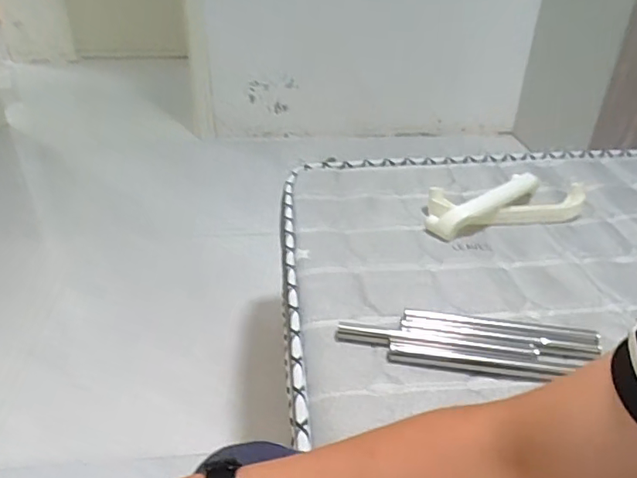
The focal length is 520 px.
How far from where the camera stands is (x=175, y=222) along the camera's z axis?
1.724 m

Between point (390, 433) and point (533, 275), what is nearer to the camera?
point (390, 433)

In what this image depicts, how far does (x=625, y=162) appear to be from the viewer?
1.160 meters

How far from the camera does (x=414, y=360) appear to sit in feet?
2.082

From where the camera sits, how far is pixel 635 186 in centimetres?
106.6

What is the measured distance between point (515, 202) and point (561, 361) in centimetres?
38.2

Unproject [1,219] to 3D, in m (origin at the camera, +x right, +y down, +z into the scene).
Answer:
(-1.099, -0.068, 1.800)

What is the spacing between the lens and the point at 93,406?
1.053 m

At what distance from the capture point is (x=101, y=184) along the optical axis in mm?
1903

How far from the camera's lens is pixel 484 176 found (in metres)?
1.105

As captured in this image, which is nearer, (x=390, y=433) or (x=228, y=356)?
(x=390, y=433)

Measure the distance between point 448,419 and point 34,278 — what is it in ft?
5.054

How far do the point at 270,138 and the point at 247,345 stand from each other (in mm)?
1443

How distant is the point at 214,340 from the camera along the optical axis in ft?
3.886

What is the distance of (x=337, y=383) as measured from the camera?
61.5cm

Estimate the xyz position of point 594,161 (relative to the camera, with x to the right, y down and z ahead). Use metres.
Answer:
(0.616, -0.173, 1.152)

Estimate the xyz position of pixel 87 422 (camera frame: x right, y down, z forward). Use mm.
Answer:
(-463, 368, 1040)

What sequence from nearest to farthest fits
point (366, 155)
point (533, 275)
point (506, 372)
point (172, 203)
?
point (506, 372)
point (533, 275)
point (172, 203)
point (366, 155)

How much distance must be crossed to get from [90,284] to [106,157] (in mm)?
698

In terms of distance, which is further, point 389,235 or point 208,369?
point 208,369

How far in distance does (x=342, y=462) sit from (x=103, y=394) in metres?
0.886

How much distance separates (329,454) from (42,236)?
1.656 meters

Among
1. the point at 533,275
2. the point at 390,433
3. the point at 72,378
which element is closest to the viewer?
the point at 390,433
